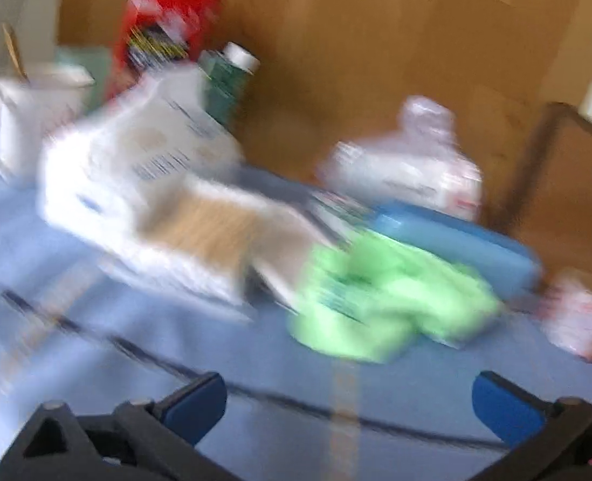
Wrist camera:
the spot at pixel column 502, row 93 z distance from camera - 0.452 m
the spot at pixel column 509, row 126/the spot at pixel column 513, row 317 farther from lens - the spot at pixel column 509, row 126
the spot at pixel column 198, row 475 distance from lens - 0.063 m
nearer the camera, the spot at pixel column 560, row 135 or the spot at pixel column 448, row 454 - the spot at pixel column 448, row 454
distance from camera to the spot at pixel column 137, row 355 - 0.166 m
